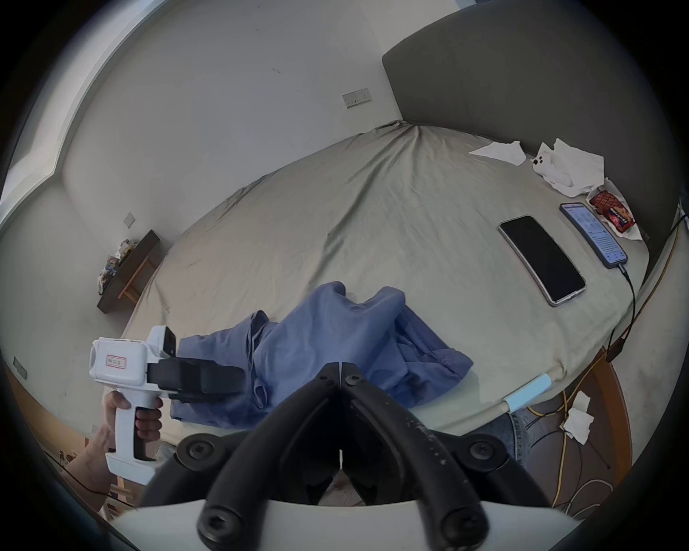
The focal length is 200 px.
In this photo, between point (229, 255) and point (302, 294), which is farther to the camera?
point (229, 255)

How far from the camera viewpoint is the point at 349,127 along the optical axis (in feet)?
3.714

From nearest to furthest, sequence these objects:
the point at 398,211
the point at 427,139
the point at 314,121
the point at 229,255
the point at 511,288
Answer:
1. the point at 511,288
2. the point at 398,211
3. the point at 229,255
4. the point at 427,139
5. the point at 314,121

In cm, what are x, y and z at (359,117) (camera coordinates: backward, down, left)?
(-109.0, -105.2, -10.0)

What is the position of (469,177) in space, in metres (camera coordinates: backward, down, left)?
(-0.376, -0.226, -0.286)

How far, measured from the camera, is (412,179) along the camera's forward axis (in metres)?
0.448

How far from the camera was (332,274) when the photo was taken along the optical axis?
326 millimetres

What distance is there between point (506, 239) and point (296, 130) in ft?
4.474

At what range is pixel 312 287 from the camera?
0.321 metres

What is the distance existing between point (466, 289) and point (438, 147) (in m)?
0.581

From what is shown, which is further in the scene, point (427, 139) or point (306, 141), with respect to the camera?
point (306, 141)

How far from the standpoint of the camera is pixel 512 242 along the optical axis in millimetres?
228

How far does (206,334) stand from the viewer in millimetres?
344

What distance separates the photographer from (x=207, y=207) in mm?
1321

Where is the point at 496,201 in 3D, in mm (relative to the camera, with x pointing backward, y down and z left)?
(-296, -139, -284)

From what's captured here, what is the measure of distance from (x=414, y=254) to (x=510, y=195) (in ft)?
0.830

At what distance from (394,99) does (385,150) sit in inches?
31.64

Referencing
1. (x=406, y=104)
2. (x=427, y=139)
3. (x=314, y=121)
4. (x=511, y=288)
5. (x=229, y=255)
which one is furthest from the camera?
(x=314, y=121)

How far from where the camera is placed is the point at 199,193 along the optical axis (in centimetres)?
123.2

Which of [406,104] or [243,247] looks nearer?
[243,247]

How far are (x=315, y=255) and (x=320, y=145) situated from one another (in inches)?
46.27

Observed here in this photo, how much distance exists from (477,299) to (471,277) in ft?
0.110

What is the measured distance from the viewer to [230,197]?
1.273 meters
